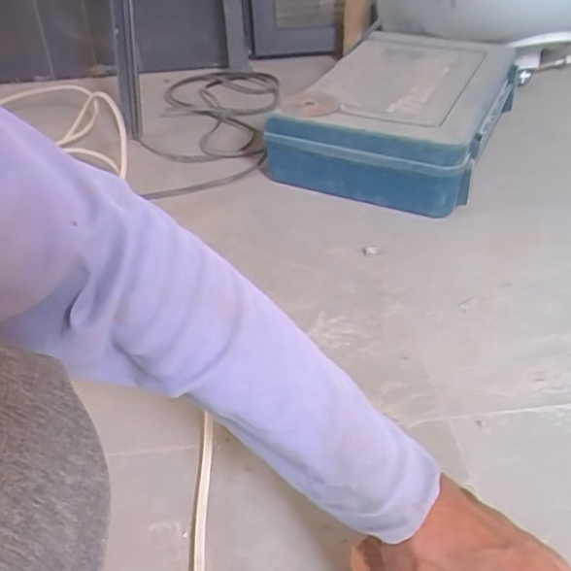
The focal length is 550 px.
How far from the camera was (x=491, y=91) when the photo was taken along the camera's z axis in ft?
2.853

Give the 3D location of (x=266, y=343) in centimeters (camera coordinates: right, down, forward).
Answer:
(-1.0, 3.0, 28.8)

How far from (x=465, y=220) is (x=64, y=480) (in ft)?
2.461

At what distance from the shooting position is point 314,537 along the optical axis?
1.524 ft

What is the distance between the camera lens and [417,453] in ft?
1.125

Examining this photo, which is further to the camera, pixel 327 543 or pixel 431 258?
pixel 431 258

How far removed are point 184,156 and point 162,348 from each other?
740 mm

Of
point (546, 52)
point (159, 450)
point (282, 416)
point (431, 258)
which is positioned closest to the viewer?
point (282, 416)

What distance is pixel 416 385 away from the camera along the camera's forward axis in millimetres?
580

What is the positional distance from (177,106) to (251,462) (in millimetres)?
822

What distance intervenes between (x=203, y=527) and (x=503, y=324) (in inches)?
15.65

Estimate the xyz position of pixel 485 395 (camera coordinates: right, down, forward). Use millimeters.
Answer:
(204, 113, 566)

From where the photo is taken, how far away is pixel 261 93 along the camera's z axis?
1180 mm

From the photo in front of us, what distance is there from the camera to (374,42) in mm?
1138

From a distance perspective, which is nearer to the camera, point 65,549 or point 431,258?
point 65,549

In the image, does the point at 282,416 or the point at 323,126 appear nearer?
the point at 282,416

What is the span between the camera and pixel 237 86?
1.203 metres

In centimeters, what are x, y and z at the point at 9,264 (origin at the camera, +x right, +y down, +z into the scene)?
(-10.8, -0.8, 21.6)

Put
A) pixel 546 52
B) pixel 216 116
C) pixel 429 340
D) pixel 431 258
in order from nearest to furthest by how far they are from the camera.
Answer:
pixel 429 340
pixel 431 258
pixel 216 116
pixel 546 52

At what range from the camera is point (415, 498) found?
32.1 cm

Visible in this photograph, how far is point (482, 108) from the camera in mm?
842

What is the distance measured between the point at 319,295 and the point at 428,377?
17.4 centimetres

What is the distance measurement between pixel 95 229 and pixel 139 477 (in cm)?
33.0
